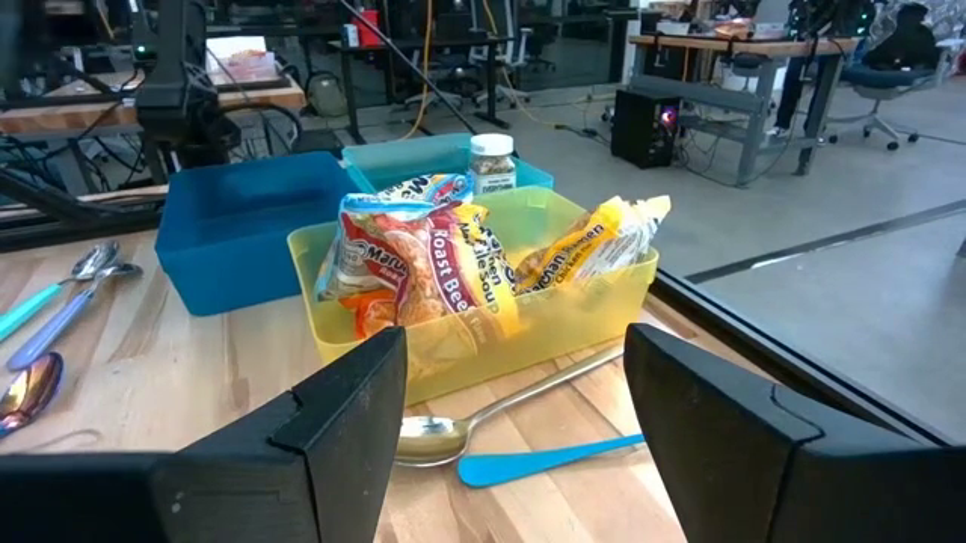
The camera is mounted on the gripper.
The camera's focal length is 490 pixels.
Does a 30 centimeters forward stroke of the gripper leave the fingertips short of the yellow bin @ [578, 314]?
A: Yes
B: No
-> B: No
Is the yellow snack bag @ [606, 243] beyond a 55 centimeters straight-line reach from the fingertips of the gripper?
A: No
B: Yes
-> A: No
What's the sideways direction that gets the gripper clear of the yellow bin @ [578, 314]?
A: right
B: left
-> B: left
